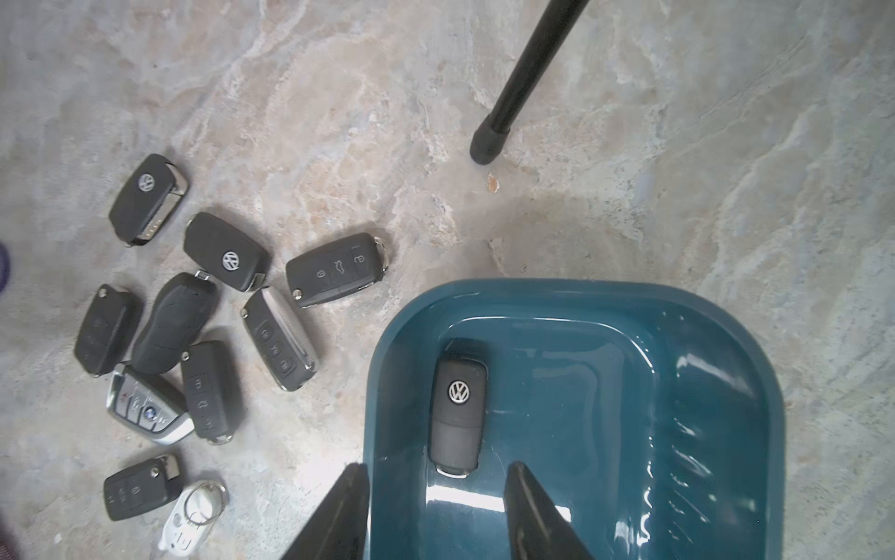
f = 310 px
Sideways, where's the car key compared to the fingertips (centimeters)?
1.4 cm to the right
Would the hand remain short of the car key following a 4 cm forward move along its axis?
1: Yes 2: No
1
